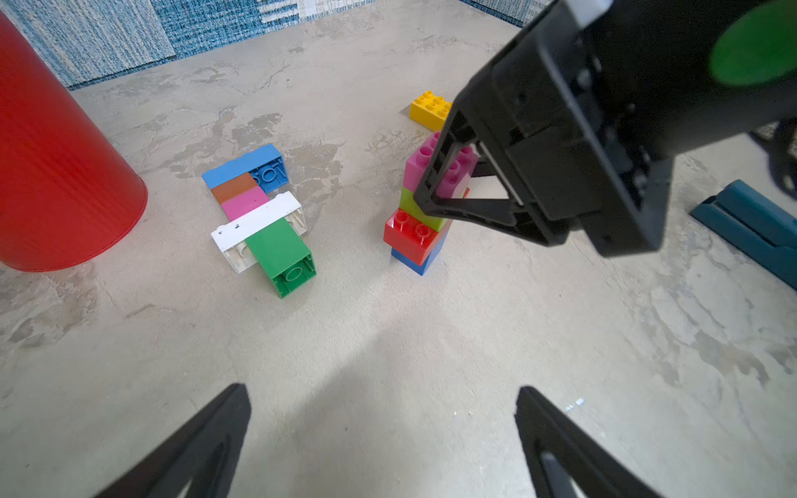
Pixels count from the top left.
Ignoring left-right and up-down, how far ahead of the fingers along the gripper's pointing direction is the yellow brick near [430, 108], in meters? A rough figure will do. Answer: 0.29 m.
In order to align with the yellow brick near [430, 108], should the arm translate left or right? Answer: Right.
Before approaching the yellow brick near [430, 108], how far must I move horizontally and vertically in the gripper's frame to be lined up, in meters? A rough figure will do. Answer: 0.05 m to the right and 0.07 m up.
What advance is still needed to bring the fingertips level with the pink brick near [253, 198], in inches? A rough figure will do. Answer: 6 in.
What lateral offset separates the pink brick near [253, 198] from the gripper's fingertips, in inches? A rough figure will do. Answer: 4 in to the left.
